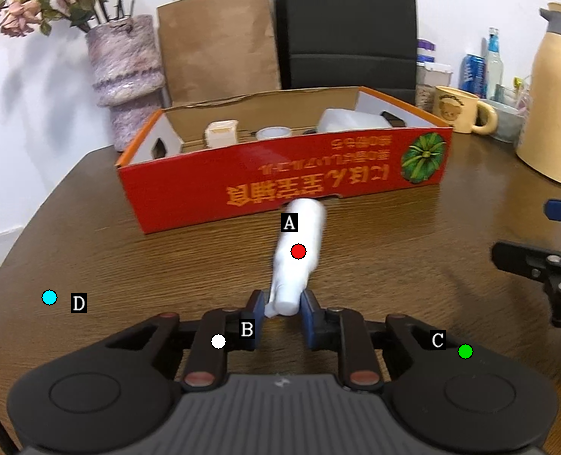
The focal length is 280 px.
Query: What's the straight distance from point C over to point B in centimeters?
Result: 7.3
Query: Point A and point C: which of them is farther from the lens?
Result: point A
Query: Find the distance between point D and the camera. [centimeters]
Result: 18.0
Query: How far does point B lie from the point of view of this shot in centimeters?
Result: 7.8
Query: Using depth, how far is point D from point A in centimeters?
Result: 22.0
